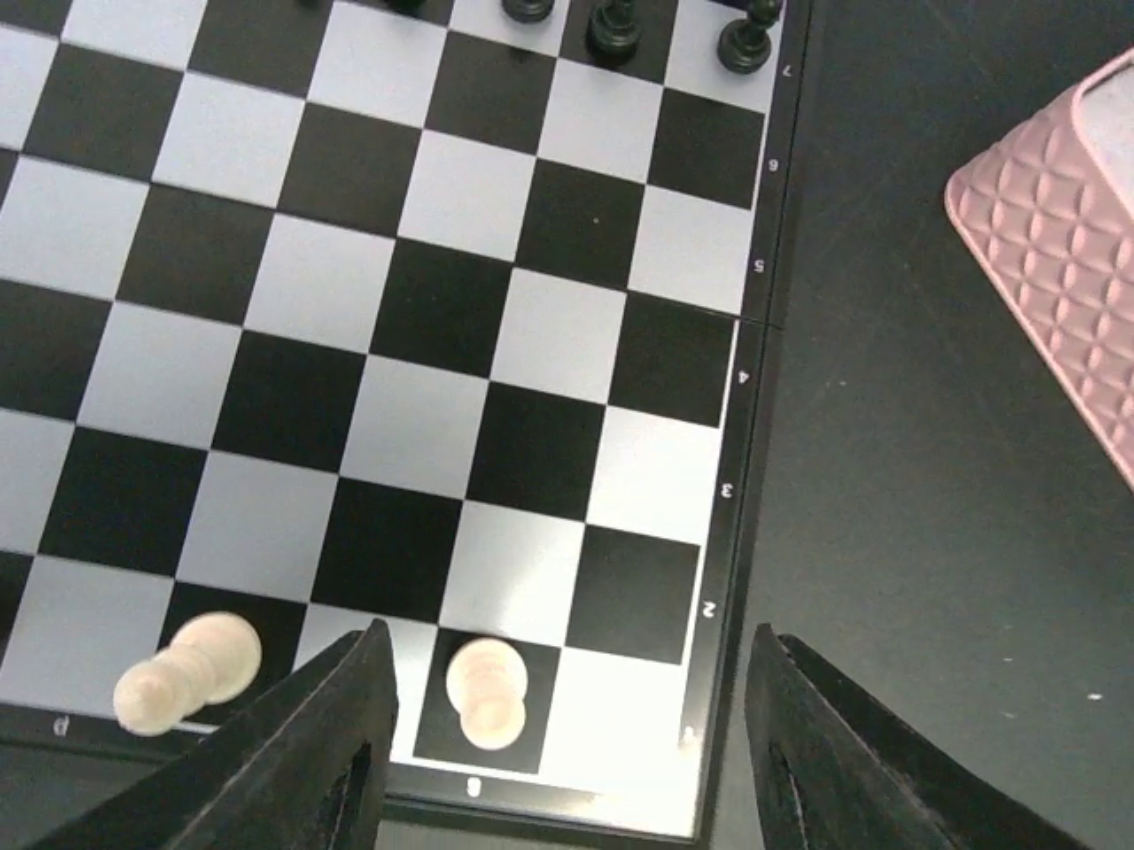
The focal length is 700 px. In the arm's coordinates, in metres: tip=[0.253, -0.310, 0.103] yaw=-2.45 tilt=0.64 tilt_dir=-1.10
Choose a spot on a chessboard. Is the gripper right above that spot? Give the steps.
Chessboard: at (392, 301)
Spot straight below the gripper: (523, 616)
Offset right in the picture ≈ -0.036 m
Offset up in the picture ≈ 0.079 m
Picture right, in the arm's axes = (cos(yaw), sin(yaw)) = (cos(-2.45), sin(-2.45)) = (-0.770, -0.638)
Picture up, in the arm's axes = (-sin(yaw), cos(yaw)) = (0.638, -0.770)
Move = offset right × picture right + offset up × picture up = -0.036 × (-0.770, -0.638) + 0.079 × (0.638, -0.770) = (0.078, -0.038) m
Target = tip + move = (0.253, -0.310) + (0.078, -0.038) = (0.331, -0.348) m
Distance to move = √(0.078² + (-0.038)²) = 0.087 m
Lined up (within 0.02 m)? 0.087 ≥ 0.02, so no
